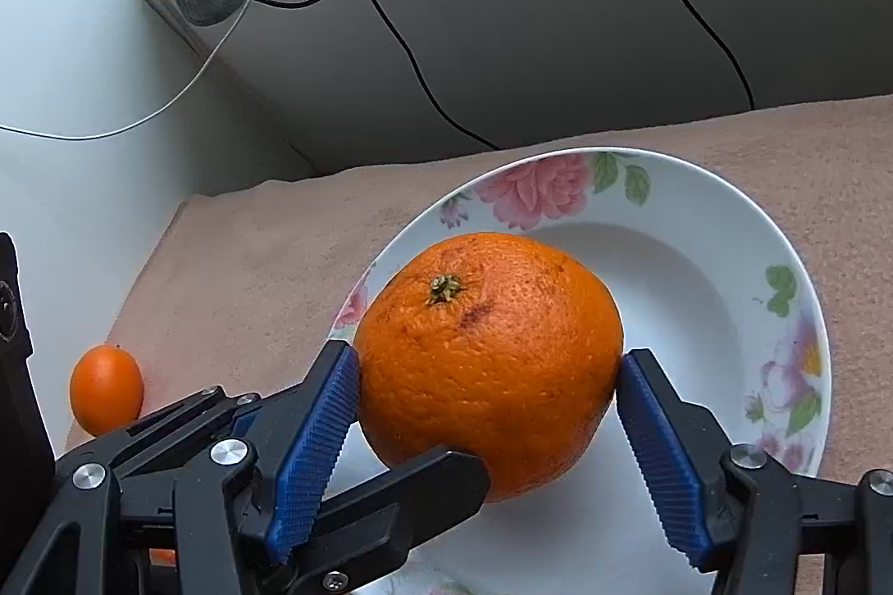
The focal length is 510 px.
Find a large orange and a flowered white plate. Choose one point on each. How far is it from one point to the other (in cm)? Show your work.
Large orange: at (490, 346), depth ~ 10.5 cm
Flowered white plate: at (563, 579), depth ~ 11.8 cm
Gap in the image plane ~ 8.0 cm
Depth gap = 11.8 - 10.5 = 1.3 cm
Total distance = sqrt(gap in the image plane**2 + depth gap**2) = sqrt(8.0**2 + 1.3**2) = 8.1 cm
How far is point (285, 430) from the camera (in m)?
0.08
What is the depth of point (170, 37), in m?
0.46
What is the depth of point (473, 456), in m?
0.10
